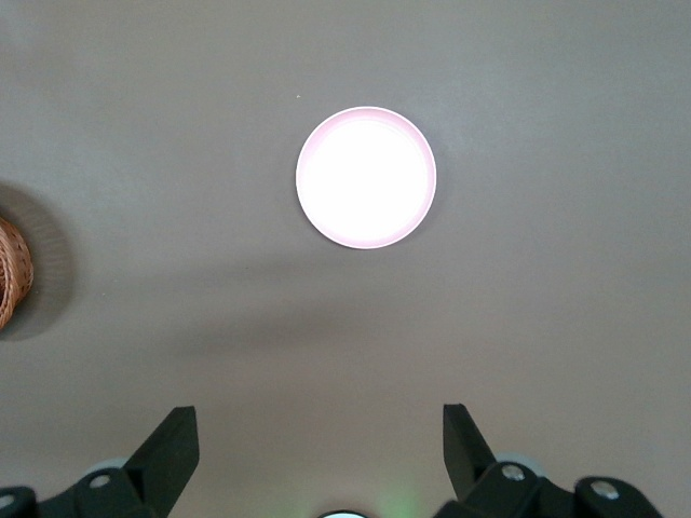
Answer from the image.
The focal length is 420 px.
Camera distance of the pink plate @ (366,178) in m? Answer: Looks like 0.599 m.
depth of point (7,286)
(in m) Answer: I'd estimate 0.581 m.
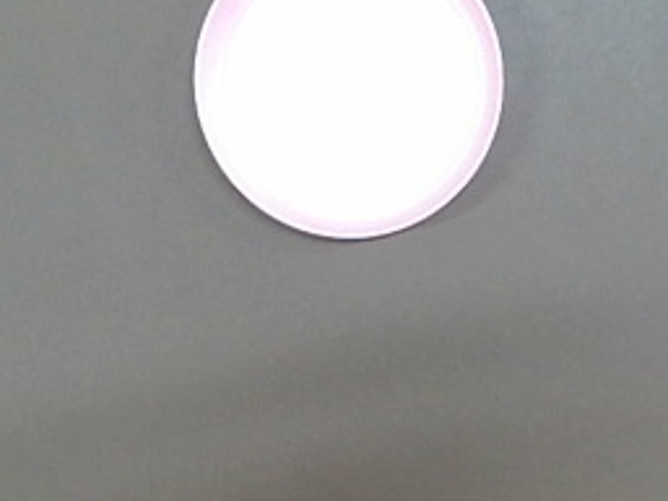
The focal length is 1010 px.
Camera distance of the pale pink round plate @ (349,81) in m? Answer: Looks like 0.664 m.
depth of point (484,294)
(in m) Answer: I'd estimate 0.684 m.
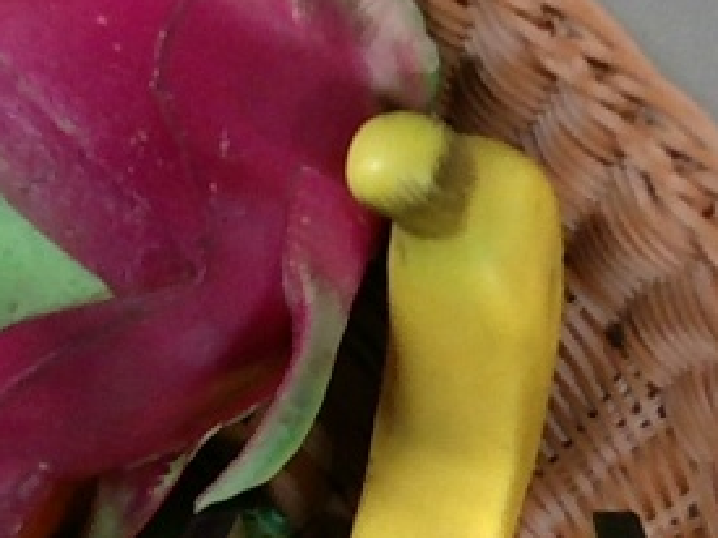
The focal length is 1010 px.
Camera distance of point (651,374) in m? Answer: Looks like 0.230 m.
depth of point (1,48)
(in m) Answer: I'd estimate 0.168 m.
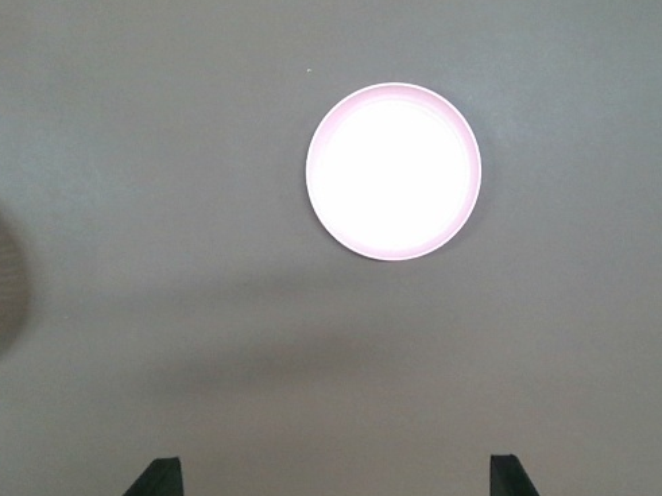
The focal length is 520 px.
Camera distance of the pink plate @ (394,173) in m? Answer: Looks like 0.601 m.
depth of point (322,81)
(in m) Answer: I'd estimate 0.610 m.
